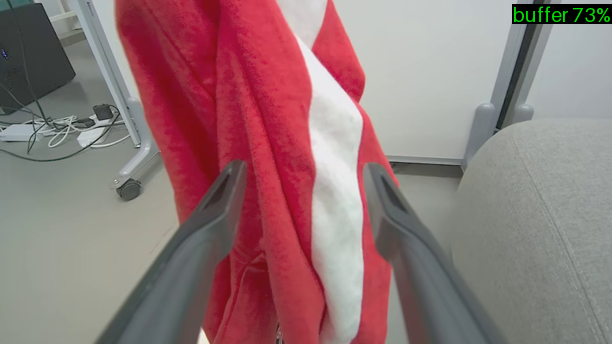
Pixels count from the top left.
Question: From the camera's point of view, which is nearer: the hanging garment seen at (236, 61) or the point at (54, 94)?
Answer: hanging garment seen at (236, 61)

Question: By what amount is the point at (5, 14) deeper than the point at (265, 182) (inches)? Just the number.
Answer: 47.8

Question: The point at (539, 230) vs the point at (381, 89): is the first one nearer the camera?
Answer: yes

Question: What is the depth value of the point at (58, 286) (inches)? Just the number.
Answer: 25.9

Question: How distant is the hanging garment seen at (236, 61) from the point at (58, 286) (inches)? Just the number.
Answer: 32.3

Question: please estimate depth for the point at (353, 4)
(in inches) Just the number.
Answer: 23.2

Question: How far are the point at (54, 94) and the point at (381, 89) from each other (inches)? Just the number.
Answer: 75.6

